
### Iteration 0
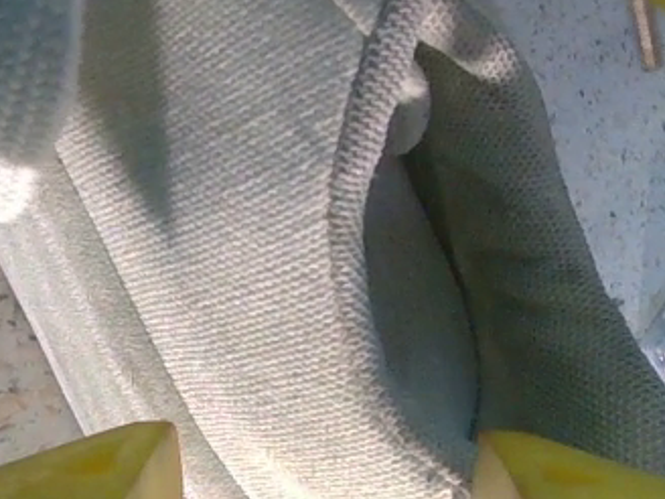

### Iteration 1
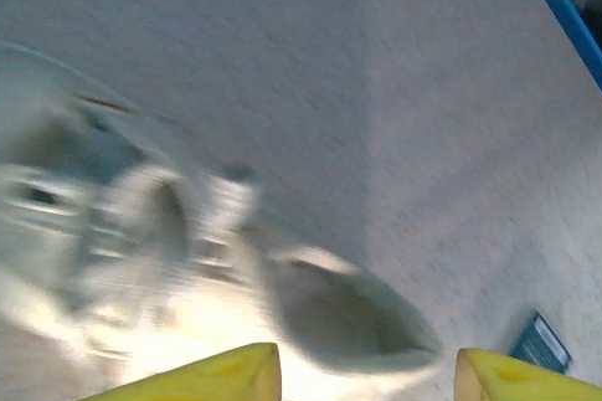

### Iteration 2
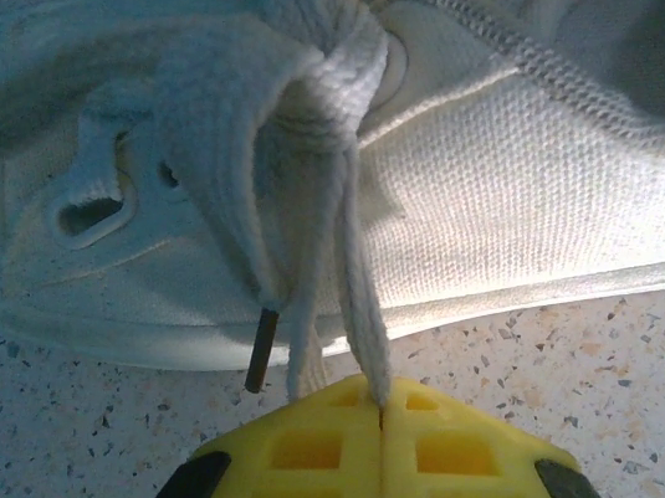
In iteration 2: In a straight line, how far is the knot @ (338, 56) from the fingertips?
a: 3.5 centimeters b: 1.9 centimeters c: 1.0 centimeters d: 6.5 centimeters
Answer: d
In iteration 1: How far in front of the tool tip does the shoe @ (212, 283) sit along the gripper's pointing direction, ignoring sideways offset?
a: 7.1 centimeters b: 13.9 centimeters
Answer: a
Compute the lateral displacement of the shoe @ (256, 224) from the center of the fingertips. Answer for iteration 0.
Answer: 0.9 centimeters left
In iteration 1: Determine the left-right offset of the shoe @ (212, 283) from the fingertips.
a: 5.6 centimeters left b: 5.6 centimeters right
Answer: a
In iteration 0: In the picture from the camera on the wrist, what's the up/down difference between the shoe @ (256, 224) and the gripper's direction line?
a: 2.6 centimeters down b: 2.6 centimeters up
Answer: b
